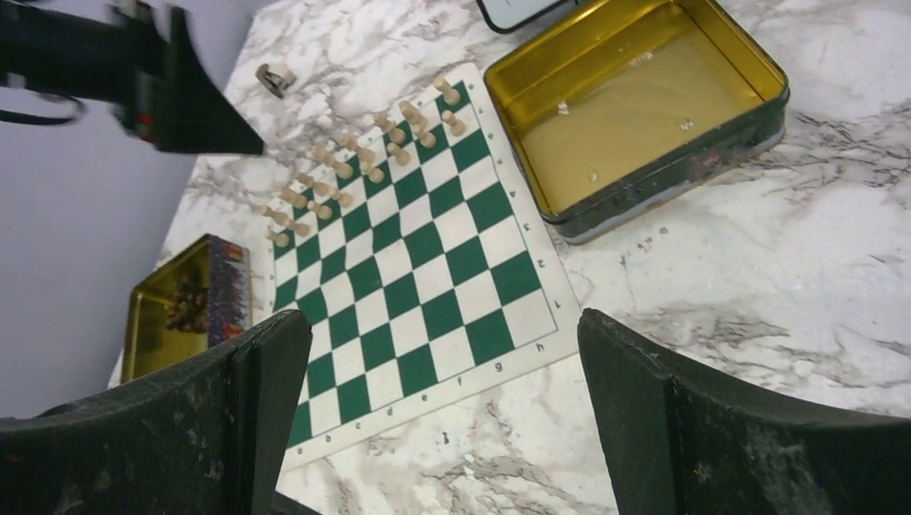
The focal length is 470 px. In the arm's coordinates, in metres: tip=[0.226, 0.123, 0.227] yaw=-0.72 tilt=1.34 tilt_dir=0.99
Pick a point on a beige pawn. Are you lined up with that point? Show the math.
Beige pawn: pixel (457, 126)
Going straight down, the gripper lands at: (609, 400)
Gap right in the image ≈ -0.109 m
Gap up in the image ≈ 0.271 m
Image right, in the arm's axes = (cos(yaw), sin(yaw)) = (cos(-0.72), sin(-0.72)) = (0.752, -0.659)
Image up, in the arm's axes = (-sin(yaw), cos(yaw)) = (0.659, 0.752)
Move = gap right × image right + gap up × image up = -0.109 × (0.752, -0.659) + 0.271 × (0.659, 0.752) = (0.097, 0.276) m
New position = tip + move = (0.226, 0.123) + (0.097, 0.276) = (0.323, 0.399) m
Distance to move = √(0.097² + 0.276²) = 0.293 m
Lined up (within 0.02 m)? 0.293 ≥ 0.02, so no
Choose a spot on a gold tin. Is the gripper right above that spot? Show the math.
Gold tin: pixel (640, 96)
Going straight down, the gripper lands at: (609, 400)
Gap right in the image ≈ 0.061 m
Gap up in the image ≈ 0.236 m
Image right, in the arm's axes = (cos(yaw), sin(yaw)) = (cos(-0.72), sin(-0.72)) = (0.752, -0.659)
Image up, in the arm's axes = (-sin(yaw), cos(yaw)) = (0.659, 0.752)
Move = gap right × image right + gap up × image up = 0.061 × (0.752, -0.659) + 0.236 × (0.659, 0.752) = (0.201, 0.137) m
New position = tip + move = (0.226, 0.123) + (0.201, 0.137) = (0.427, 0.260) m
Distance to move = √(0.201² + 0.137²) = 0.243 m
Lined up (within 0.02 m)? 0.243 ≥ 0.02, so no
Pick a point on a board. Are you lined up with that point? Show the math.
Board: pixel (422, 278)
Going straight down, the gripper lands at: (609, 400)
Gap right in the image ≈ -0.156 m
Gap up in the image ≈ 0.121 m
Image right, in the arm's axes = (cos(yaw), sin(yaw)) = (cos(-0.72), sin(-0.72)) = (0.752, -0.659)
Image up, in the arm's axes = (-sin(yaw), cos(yaw)) = (0.659, 0.752)
Move = gap right × image right + gap up × image up = -0.156 × (0.752, -0.659) + 0.121 × (0.659, 0.752) = (-0.038, 0.194) m
New position = tip + move = (0.226, 0.123) + (-0.038, 0.194) = (0.188, 0.317) m
Distance to move = √((-0.038)² + 0.194²) = 0.198 m
Lined up (within 0.02 m)? 0.198 ≥ 0.02, so no
